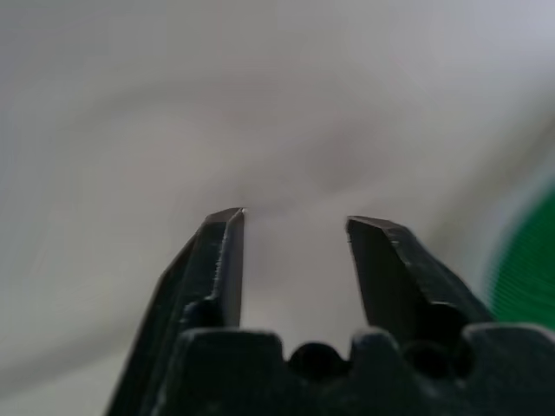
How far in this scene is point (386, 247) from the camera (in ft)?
0.257

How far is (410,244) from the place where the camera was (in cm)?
7.5

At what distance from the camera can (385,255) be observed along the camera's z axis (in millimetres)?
78

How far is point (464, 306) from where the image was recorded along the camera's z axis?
6.4cm

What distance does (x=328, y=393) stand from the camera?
0.052m

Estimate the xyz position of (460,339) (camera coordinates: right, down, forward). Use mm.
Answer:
(33, 24, 60)

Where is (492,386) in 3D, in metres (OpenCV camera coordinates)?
(0.034, 0.028, 0.053)

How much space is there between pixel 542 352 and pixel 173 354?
62 millimetres

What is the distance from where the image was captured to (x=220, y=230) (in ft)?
0.256

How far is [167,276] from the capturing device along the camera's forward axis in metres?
0.069

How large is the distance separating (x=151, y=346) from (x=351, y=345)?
0.037 metres

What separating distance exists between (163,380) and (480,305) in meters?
0.059

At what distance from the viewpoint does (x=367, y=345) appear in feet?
0.198

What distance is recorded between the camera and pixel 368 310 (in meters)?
0.090

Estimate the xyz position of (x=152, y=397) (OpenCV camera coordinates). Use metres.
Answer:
(-0.019, 0.030, 0.054)

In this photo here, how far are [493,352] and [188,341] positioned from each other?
0.052 m
